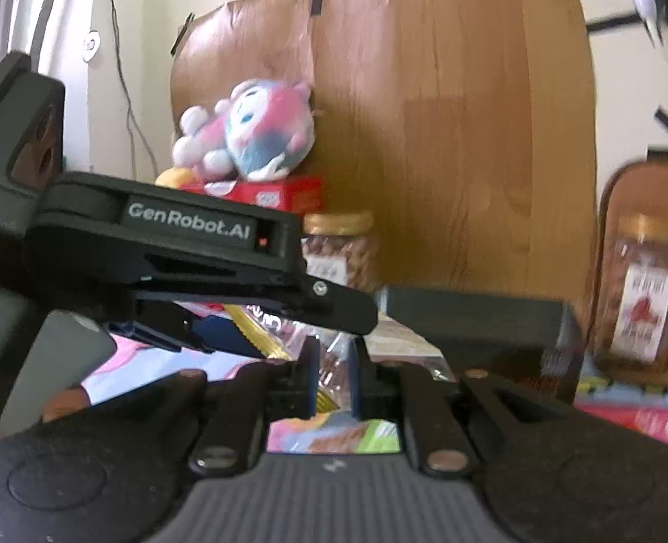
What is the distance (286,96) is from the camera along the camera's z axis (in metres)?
0.497

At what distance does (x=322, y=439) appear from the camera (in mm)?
285

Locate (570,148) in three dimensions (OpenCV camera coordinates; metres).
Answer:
(0.293, -0.148, 0.399)

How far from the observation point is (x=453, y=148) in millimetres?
475

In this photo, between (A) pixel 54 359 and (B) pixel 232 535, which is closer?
(B) pixel 232 535

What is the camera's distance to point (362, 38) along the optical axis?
0.486 m

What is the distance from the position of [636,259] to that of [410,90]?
0.355 metres

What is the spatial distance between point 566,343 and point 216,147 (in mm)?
494

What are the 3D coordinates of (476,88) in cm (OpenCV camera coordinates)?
(18.3, -23.2, 43.4)

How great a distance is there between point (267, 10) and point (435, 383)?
66.8 centimetres

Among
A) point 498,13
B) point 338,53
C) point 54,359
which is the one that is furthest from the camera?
point 338,53

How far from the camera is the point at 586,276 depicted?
431mm

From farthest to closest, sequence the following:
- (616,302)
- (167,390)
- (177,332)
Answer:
(616,302), (177,332), (167,390)

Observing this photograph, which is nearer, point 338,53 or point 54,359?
point 54,359

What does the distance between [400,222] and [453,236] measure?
0.257 feet

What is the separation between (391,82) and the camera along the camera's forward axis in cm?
48.8

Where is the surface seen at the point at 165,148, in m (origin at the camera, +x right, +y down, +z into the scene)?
(-0.366, -0.264, 0.760)

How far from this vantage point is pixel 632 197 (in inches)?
14.30

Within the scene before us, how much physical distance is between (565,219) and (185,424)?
0.491 m

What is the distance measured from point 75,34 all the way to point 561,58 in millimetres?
970

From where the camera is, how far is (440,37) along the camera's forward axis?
1.422ft

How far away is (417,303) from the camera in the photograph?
1.313ft

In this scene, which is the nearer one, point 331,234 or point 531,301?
point 531,301
